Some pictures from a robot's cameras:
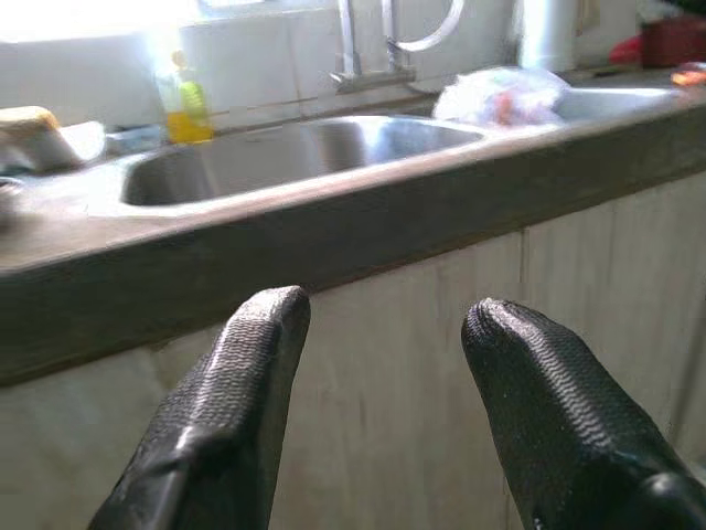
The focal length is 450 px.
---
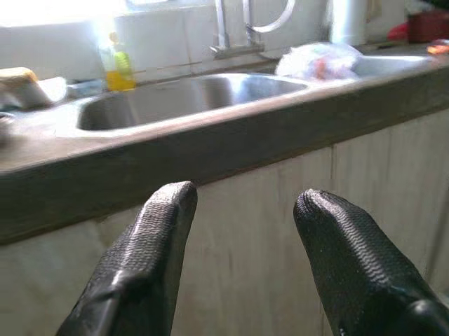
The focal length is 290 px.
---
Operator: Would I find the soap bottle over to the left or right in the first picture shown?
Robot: Left
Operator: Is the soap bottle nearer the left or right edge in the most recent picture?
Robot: Left
